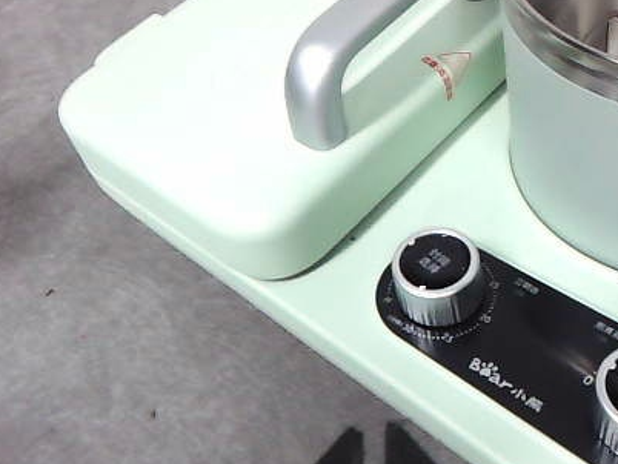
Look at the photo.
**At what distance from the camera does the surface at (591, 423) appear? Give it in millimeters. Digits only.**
218

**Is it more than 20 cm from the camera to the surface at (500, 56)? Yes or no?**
yes

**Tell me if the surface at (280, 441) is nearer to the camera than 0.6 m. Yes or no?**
yes

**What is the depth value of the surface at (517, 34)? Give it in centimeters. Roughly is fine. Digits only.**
23

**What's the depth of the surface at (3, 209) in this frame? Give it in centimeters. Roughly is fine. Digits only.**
46

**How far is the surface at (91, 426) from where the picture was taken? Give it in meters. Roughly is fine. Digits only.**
0.34

